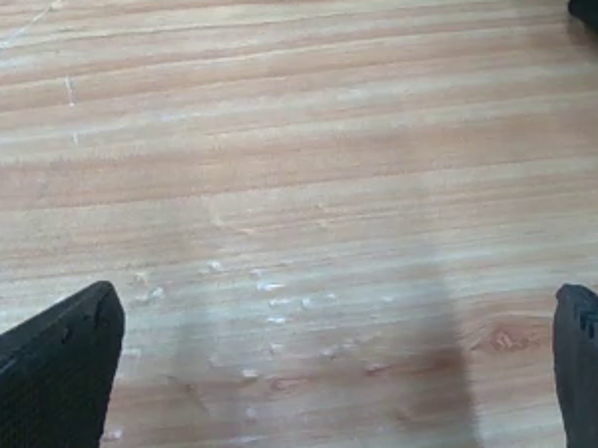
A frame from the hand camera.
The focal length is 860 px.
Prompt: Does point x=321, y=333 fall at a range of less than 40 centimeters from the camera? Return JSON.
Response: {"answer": true}

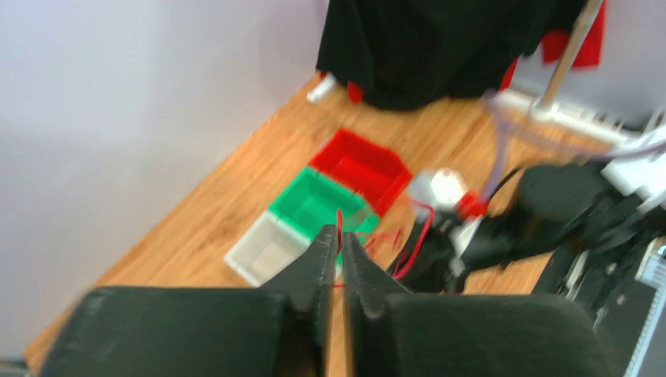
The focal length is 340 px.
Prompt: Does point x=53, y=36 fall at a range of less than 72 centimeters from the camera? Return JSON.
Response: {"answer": true}

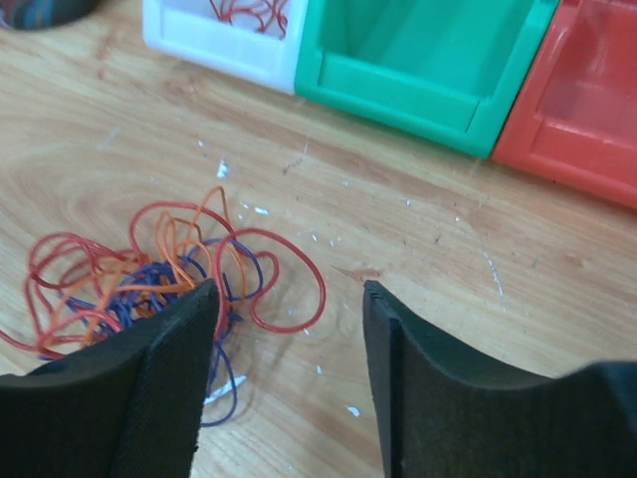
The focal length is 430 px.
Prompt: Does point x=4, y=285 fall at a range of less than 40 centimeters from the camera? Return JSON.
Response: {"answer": true}

